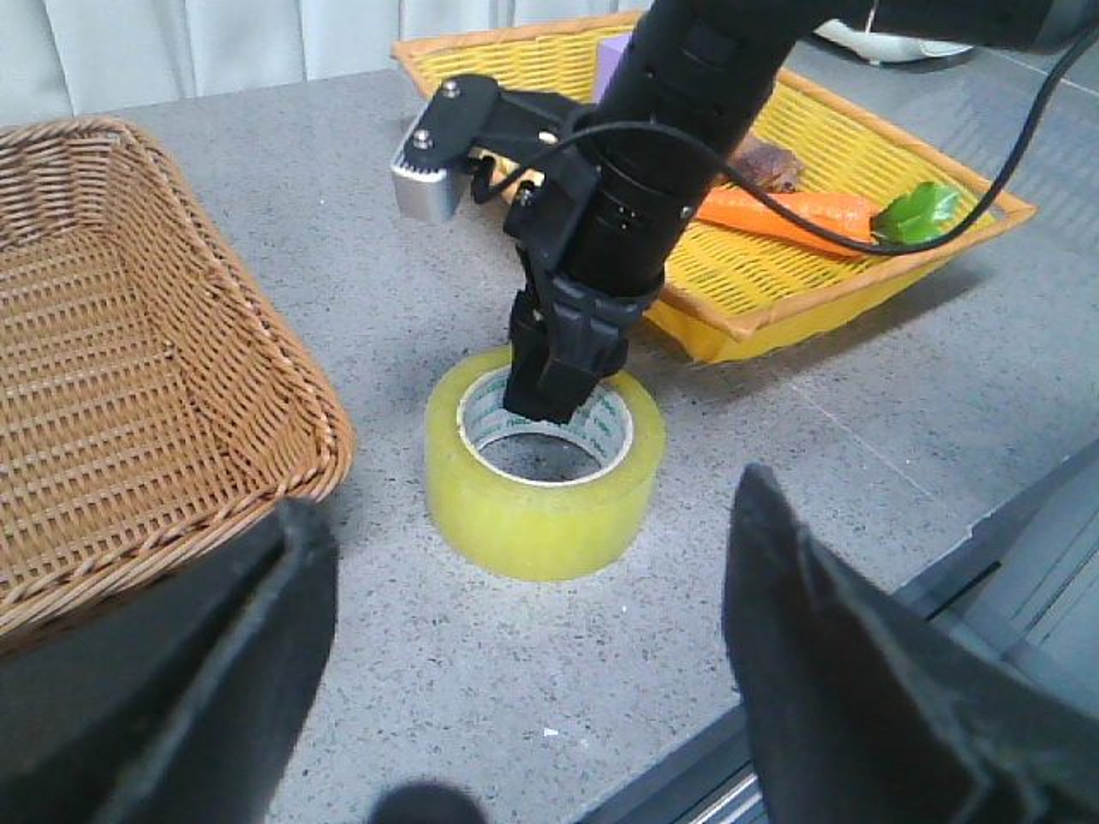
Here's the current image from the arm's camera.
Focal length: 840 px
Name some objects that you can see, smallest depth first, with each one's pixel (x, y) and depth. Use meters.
brown wicker basket: [155, 404], 0.413 m
yellow basket: [727, 296], 0.539 m
orange carrot: [849, 215], 0.568 m

